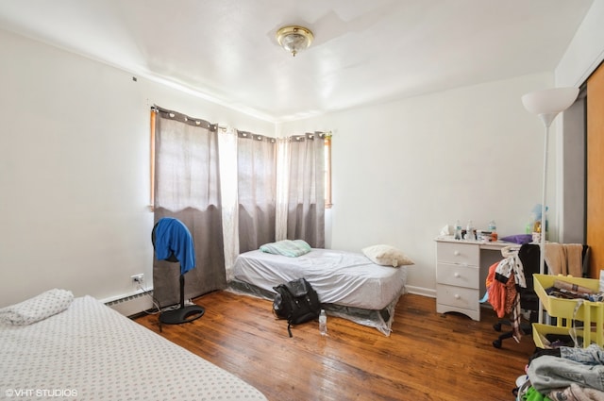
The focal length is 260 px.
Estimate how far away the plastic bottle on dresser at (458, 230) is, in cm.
302.3
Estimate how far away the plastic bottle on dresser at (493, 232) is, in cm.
299.6
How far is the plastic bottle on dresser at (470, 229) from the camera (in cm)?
299.6
